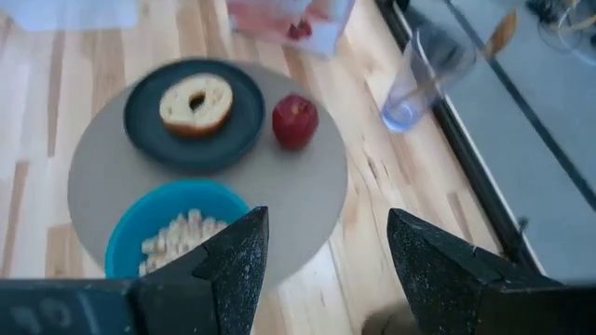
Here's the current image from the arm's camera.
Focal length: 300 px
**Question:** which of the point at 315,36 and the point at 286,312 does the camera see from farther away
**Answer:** point at 315,36

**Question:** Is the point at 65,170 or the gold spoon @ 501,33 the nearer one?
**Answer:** gold spoon @ 501,33

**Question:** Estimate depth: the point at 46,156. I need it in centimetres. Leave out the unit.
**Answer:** 40.7

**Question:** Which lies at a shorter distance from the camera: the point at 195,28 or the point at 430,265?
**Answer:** point at 430,265

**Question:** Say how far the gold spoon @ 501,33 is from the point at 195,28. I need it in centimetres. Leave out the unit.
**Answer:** 48.0

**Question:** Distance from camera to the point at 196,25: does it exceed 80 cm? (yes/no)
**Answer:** No

